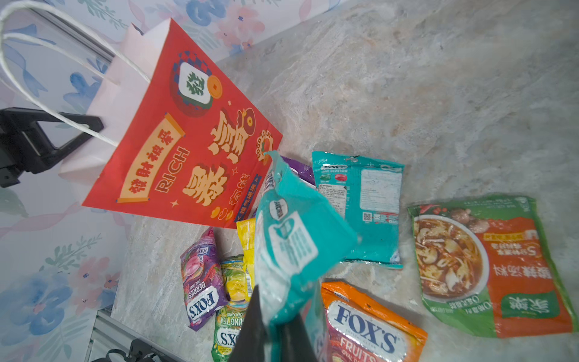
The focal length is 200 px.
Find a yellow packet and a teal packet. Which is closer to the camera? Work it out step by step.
Yellow packet: at (246, 227), depth ≈ 36.9 cm
Teal packet: at (306, 238), depth ≈ 7.1 cm
Compare the depths: 7.1 < 36.9
Closer to the camera: teal packet
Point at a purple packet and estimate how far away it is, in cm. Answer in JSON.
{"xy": [206, 299], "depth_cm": 38.5}
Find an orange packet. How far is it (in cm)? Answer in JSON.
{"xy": [371, 333], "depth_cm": 26.3}
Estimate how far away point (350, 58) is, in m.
0.405
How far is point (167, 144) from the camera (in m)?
0.239
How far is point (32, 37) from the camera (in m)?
0.527
